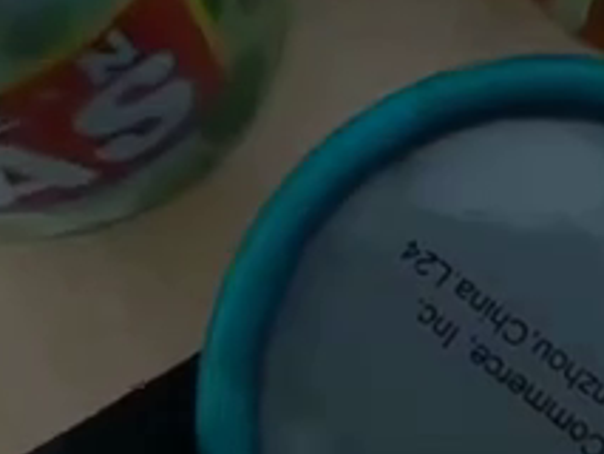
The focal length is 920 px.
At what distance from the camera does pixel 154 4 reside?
88mm

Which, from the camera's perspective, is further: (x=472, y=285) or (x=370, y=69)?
(x=370, y=69)

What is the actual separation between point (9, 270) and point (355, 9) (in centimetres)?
5.5

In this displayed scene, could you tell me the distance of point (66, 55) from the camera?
0.278 feet

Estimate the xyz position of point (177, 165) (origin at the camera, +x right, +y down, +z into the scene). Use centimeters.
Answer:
(-1.4, -0.7, 11.3)

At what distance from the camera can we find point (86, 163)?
102mm

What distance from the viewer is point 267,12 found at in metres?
0.115

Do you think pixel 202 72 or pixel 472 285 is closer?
pixel 472 285

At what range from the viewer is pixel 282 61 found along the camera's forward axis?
0.124 meters

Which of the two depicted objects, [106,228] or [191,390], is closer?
[191,390]

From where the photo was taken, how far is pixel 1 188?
103 millimetres

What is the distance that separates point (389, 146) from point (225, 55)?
34mm

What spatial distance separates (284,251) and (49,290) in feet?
0.159

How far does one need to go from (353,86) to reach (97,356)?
4.6cm

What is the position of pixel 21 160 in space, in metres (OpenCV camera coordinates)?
(-0.027, -0.007, 0.097)

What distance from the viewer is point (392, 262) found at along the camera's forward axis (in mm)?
80

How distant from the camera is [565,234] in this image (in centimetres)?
7.7

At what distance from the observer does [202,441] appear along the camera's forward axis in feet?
0.260

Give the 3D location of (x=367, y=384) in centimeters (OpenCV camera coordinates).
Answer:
(0.6, 1.4, 7.9)

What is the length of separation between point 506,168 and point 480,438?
0.023m
